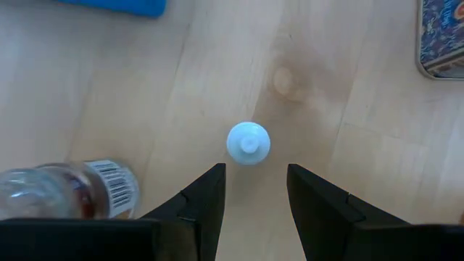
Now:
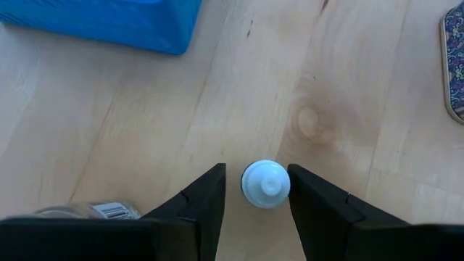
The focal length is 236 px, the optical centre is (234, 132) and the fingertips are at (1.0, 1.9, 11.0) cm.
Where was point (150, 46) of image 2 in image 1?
[126, 9]
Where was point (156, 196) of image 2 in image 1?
[144, 154]
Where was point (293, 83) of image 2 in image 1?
[270, 44]
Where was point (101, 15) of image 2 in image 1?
out of view
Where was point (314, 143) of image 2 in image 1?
[288, 100]
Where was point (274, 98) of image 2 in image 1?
[250, 61]
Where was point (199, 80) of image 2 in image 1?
[177, 43]
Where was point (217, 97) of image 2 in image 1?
[196, 60]
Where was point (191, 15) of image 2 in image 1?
out of view
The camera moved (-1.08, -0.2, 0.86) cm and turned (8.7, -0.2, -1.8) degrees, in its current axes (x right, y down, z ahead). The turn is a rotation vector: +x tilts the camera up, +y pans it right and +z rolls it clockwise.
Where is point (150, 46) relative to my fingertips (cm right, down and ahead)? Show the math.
Same point in image 1: (126, 9)
Lens distortion: small
Without the rotation = (126, 9) rotated by (-8.7, 0.2, 1.8) degrees = (137, 49)
Shift in x = 137 - 150 = -13 px
Pixels from centre = 137 - 234 = -97 px
Depth = (focal length * move right - pixels from centre * move ahead) / shift = (236 * (-1.08) - (-97) * 0.86) / (-13) = (-254.88 - (-83.42)) / (-13) = -171.46 / (-13) = 13.2 cm
Right of the camera = (x - centre x) * depth / focal length = (150 - 234) * 13.2 / 236 = -4.7 cm
Down from the camera = (y - centre y) * depth / focal length = (46 - 132) * 13.2 / 236 = -4.8 cm
From the fingertips = (right, down, depth) - fingertips = (-4.7, -4.8, 13.2) - (1.0, 1.9, 11.0) = (-5.7, -6.7, 2.2) cm
Is that point where the fingertips would close? no
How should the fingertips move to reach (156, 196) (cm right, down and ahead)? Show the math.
Same point in image 1: (144, 154)
Lens distortion: small
Without the rotation = (144, 154) rotated by (-8.7, 0.2, 1.8) degrees = (141, 188)
Shift in x = 141 - 156 = -15 px
Pixels from centre = 141 - 234 = -93 px
Depth = (focal length * move right - pixels from centre * move ahead) / shift = (236 * (-1.08) - (-93) * 0.86) / (-15) = (-254.88 - (-79.98)) / (-15) = -174.9 / (-15) = 11.7 cm
Right of the camera = (x - centre x) * depth / focal length = (156 - 234) * 11.7 / 236 = -3.9 cm
Down from the camera = (y - centre y) * depth / focal length = (196 - 132) * 11.7 / 236 = 3.2 cm
From the fingertips = (right, down, depth) - fingertips = (-3.9, 3.2, 11.7) - (1.0, 1.9, 11.0) = (-4.9, 1.3, 0.7) cm
Is that point where the fingertips would close? maybe
